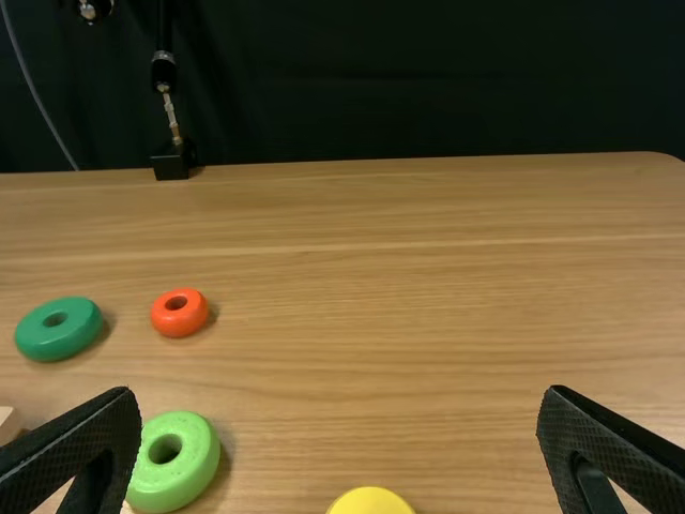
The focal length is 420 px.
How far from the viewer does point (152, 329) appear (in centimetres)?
32.9

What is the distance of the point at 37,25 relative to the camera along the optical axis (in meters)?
0.595

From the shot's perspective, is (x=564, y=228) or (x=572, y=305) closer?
(x=572, y=305)

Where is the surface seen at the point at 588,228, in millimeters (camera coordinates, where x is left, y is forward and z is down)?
(-262, 428, -32)

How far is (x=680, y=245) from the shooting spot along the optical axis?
1.299 ft

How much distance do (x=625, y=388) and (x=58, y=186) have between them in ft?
2.220

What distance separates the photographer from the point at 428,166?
57.7 centimetres

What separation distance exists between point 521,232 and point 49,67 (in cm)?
70.9

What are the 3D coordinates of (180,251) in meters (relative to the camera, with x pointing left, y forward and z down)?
(0.159, 0.424, -0.008)

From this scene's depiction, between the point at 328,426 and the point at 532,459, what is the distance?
117mm

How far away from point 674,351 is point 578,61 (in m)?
0.485

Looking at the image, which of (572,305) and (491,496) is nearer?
(491,496)

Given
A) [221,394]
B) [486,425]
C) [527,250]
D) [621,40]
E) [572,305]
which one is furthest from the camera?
[621,40]

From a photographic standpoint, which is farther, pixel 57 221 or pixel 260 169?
pixel 260 169

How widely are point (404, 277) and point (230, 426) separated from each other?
19.3cm

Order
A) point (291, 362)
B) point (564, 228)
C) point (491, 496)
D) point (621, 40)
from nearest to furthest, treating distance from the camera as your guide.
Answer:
point (491, 496) → point (291, 362) → point (564, 228) → point (621, 40)

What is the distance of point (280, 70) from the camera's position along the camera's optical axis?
627 millimetres

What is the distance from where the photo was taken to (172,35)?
608 millimetres

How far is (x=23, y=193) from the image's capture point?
1.840 feet

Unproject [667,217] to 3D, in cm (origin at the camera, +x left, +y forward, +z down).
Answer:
(-35.6, 44.1, -4.4)

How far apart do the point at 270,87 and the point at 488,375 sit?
1.770 feet

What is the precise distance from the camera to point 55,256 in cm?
42.7

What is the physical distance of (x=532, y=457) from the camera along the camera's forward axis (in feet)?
0.756
